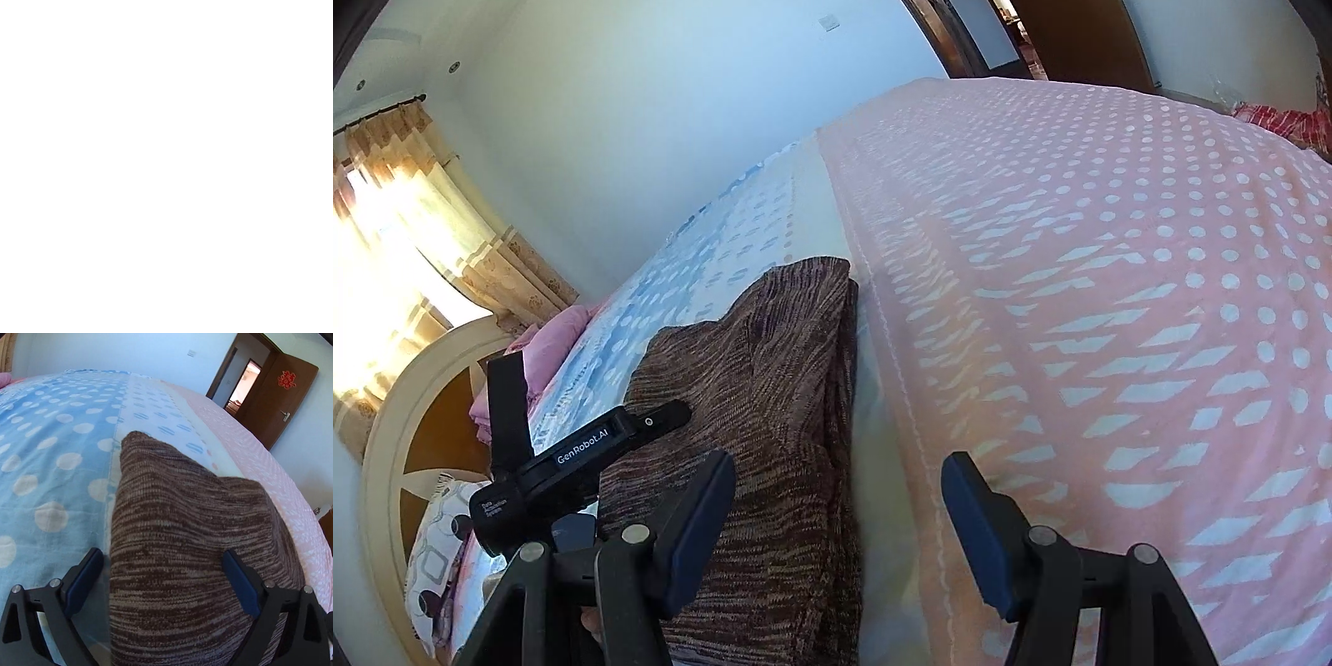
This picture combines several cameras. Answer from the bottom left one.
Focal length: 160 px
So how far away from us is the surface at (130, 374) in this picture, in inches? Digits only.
28

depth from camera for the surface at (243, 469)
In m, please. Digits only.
0.28

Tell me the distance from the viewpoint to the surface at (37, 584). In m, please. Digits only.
0.07

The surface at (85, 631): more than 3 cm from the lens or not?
yes

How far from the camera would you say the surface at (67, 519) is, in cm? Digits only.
10

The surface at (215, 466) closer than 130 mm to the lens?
no

